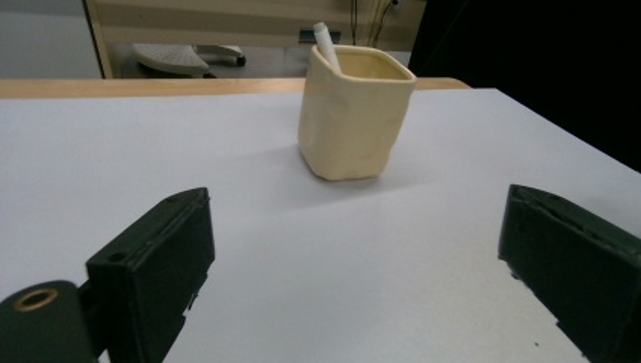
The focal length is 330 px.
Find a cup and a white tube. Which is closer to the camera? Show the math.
Cup: pixel (357, 96), depth ≈ 26.3 cm
White tube: pixel (321, 34), depth ≈ 29.3 cm
Comparison: 26.3 < 29.3
Closer to the camera: cup
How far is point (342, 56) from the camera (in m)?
0.322
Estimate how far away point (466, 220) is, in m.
0.321
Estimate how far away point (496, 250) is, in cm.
29.4
